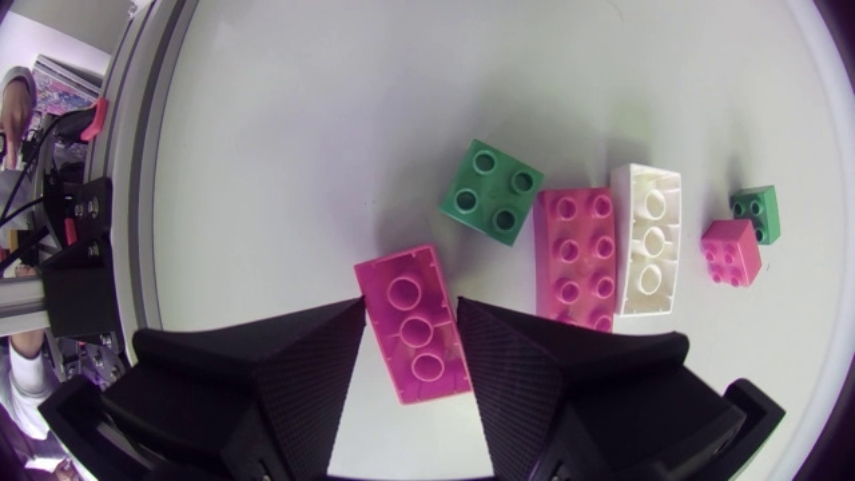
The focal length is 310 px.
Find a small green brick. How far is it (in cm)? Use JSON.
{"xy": [488, 201], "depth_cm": 11.2}
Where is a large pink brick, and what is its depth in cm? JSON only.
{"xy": [402, 282], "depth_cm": 13.7}
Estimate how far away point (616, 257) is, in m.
0.11
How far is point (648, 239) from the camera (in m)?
0.10
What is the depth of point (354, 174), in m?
0.14
